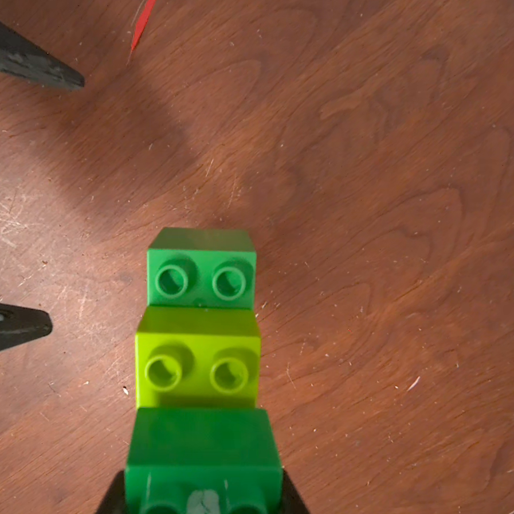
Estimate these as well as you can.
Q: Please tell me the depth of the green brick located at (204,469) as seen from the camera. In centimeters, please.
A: 8.1 cm
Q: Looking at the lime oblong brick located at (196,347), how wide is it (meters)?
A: 0.031 m
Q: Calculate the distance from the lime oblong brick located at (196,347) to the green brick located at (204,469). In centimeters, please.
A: 2.6 cm
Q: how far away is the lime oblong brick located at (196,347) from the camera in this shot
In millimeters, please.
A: 96 mm
